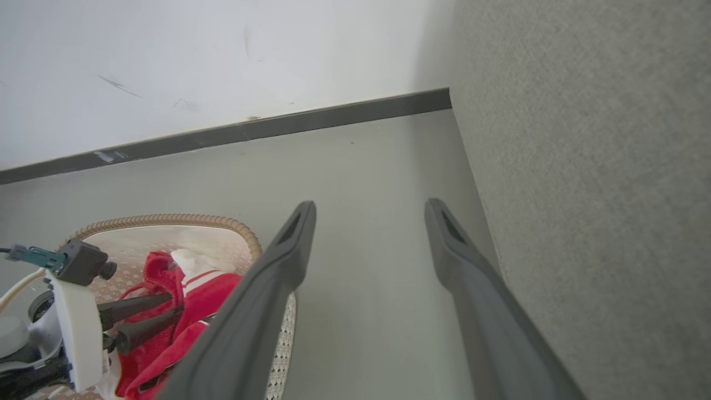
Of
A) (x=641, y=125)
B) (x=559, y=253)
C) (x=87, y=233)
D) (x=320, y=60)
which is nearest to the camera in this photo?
(x=641, y=125)

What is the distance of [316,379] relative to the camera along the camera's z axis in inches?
12.73

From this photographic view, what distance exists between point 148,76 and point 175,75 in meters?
0.049

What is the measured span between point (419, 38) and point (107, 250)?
49.5cm

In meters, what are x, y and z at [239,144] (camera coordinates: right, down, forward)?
(-0.236, -0.104, 0.565)

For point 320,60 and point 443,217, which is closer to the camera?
point 443,217

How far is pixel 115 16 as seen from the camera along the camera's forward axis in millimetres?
359

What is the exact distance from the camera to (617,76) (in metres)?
0.103

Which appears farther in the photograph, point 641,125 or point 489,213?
point 489,213

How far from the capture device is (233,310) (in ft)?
0.215

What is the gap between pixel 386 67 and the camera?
1.402 ft

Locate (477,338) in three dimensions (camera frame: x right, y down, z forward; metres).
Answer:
(0.028, 0.033, 0.063)

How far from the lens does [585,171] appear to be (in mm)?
118

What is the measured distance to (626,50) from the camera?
10.0cm

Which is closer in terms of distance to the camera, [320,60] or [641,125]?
[641,125]

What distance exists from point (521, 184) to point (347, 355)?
279 millimetres

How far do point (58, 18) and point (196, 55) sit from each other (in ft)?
0.602

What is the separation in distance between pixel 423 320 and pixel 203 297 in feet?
0.848

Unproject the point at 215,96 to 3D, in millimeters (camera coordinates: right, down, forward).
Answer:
(-243, -170, 478)

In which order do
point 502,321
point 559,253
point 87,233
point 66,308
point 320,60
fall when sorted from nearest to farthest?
point 502,321
point 559,253
point 66,308
point 87,233
point 320,60

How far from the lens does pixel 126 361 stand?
267 mm

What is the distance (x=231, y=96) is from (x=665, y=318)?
1.792ft

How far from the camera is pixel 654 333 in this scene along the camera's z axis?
0.088m
